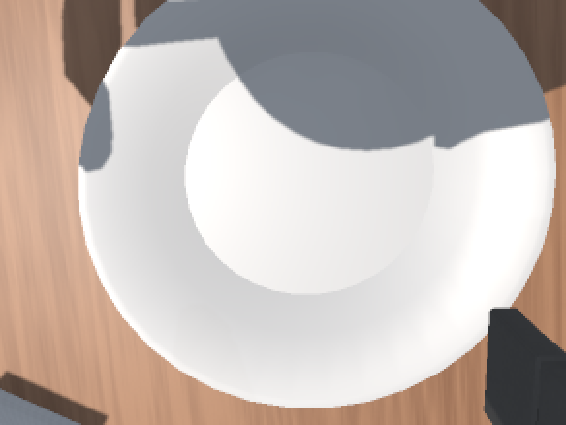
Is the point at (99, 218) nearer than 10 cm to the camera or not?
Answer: no
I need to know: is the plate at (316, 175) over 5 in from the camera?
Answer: yes
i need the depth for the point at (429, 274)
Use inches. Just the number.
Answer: 9.0
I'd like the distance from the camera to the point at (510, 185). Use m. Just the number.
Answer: 0.218
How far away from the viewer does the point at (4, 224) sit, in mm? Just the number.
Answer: 216
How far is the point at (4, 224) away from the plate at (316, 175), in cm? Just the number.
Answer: 10.5
